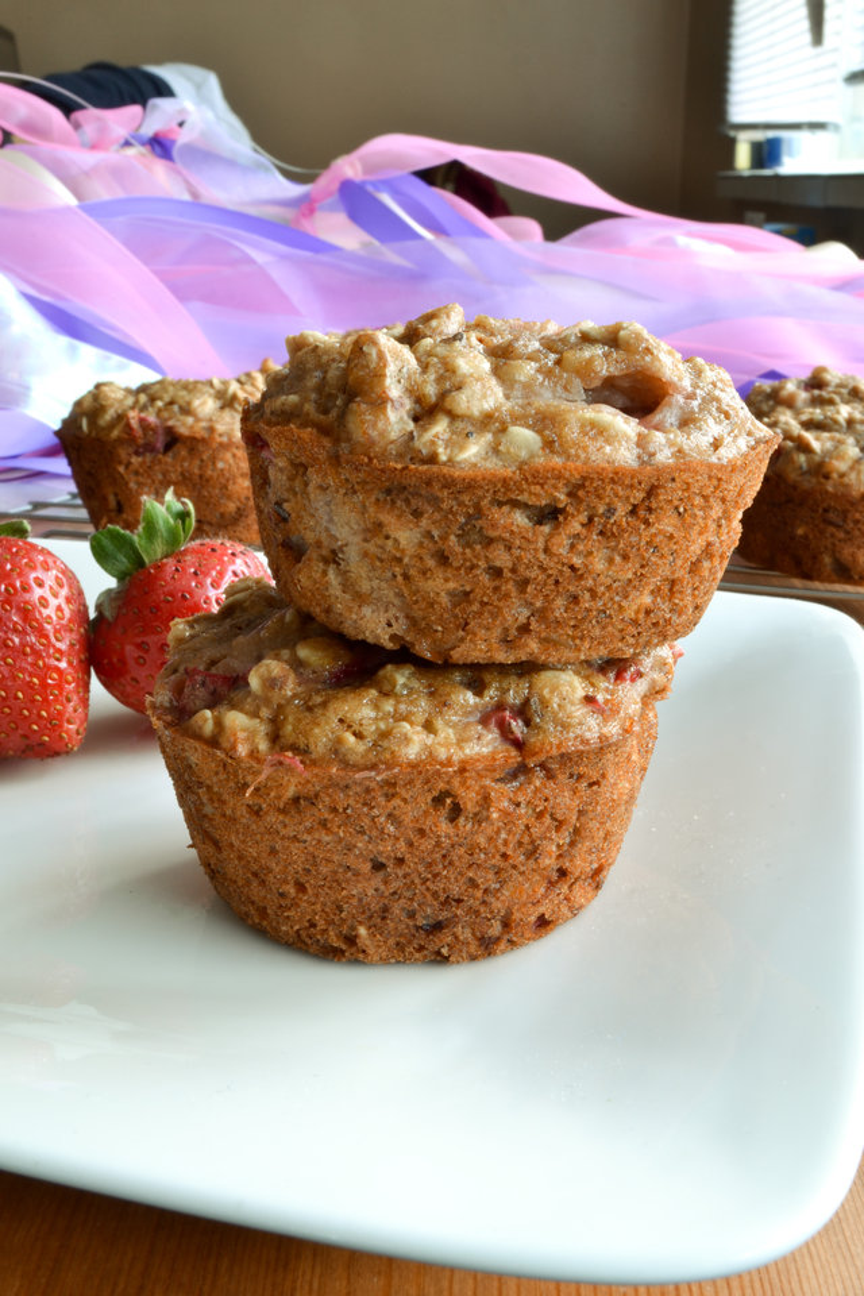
<question>How long is the bottom muffin in stack seen at 397,782, as best you can tell? Tell me briefly.</question>
<answer>That's around 6.5 cm.</answer>
<question>How long does the muffin seen at 502,488 measure from end to end? Tell me briefly.</question>
<answer>Maybe 6.5 cm.</answer>
<question>Do you think the strawberry seen at 155,593 or the bottom muffin in stack seen at 397,782 is closer to the camera? Tell me briefly.</question>
<answer>Closer: the bottom muffin in stack</answer>
